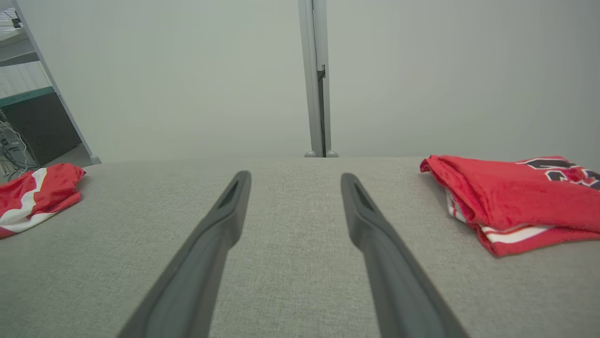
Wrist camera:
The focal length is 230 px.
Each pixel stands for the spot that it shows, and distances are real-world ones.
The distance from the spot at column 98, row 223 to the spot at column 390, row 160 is 18.5 inches.
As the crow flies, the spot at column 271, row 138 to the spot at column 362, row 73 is 13.2 inches.
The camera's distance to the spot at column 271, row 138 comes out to 29.7 inches.
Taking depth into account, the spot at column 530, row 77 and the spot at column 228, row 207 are 30.1 inches apart.
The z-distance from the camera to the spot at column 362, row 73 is 23.8 inches.
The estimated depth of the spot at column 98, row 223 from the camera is 12.5 inches.
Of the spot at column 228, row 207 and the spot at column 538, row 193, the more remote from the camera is the spot at column 538, row 193.
